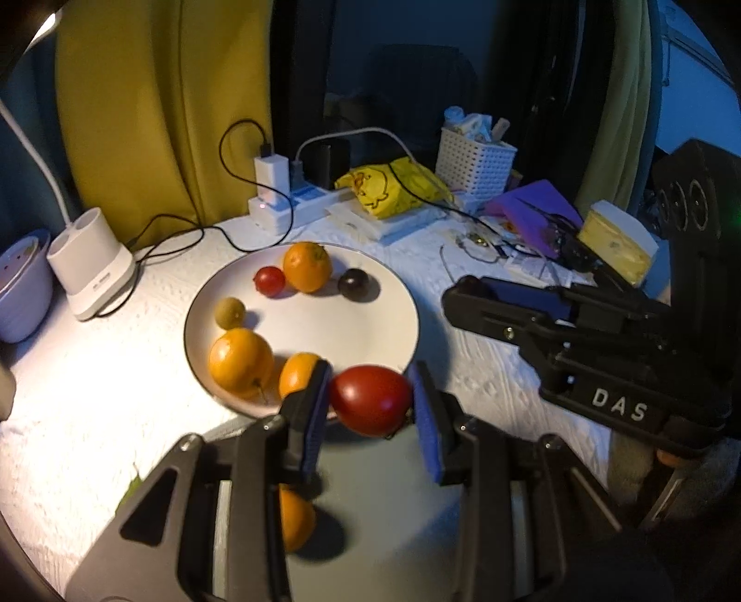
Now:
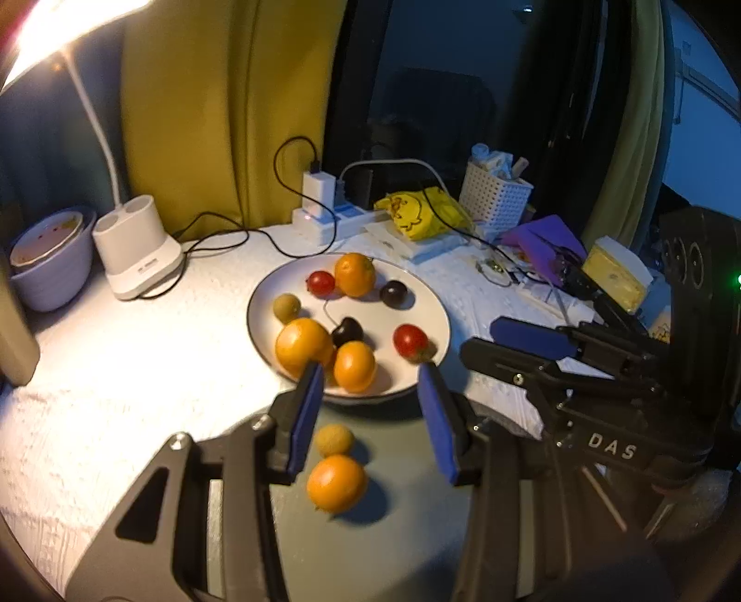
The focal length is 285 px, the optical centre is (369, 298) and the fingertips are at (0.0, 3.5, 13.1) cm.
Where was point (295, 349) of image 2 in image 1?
[225, 367]
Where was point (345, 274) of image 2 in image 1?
[293, 267]
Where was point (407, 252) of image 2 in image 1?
[373, 232]
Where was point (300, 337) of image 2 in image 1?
[229, 353]
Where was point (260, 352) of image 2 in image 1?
[193, 370]
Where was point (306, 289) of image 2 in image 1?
[254, 288]
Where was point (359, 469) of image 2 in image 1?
[307, 504]
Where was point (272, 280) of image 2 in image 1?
[215, 283]
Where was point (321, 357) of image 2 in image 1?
[257, 373]
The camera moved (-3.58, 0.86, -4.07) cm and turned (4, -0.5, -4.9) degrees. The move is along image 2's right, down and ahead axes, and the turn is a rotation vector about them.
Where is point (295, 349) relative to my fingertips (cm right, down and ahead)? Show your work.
In image 1: (225, 367)
Lens distortion: too large to triangulate
Depth by eye ~ 18.5 cm
Right of the camera = (x - centre x) * depth / focal length = (295 - 369) * 18.5 / 285 = -4.8 cm
Down from the camera = (y - centre y) * depth / focal length = (349 - 298) * 18.5 / 285 = 3.3 cm
Offset = (right, down, depth) - fingertips = (-4.8, 3.3, 18.5) - (0.0, 3.5, 13.1) = (-4.8, -0.2, 5.4) cm
Between the fingers? no
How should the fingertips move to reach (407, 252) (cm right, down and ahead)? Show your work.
In image 1: (373, 232)
Lens distortion: small
Without the rotation = (373, 232) rotated by (-4, 0.5, 4.9) degrees = (380, 253)
Shift in x = 380 - 407 = -27 px
Pixels from centre = 380 - 369 = 11 px
Depth = (focal length * move right - pixels from centre * move ahead) / shift = (285 * (-3.58) - 11 * (-4.07)) / (-27) = (-1020.3 - (-44.77)) / (-27) = -975.53 / (-27) = 36.1 cm
Right of the camera ~ 5.0 cm
Down from the camera ~ -6.0 cm
Offset = (right, down, depth) - fingertips = (5.0, -6.0, 36.1) - (0.0, 3.5, 13.1) = (5.0, -9.5, 23.0) cm
Between the fingers? no
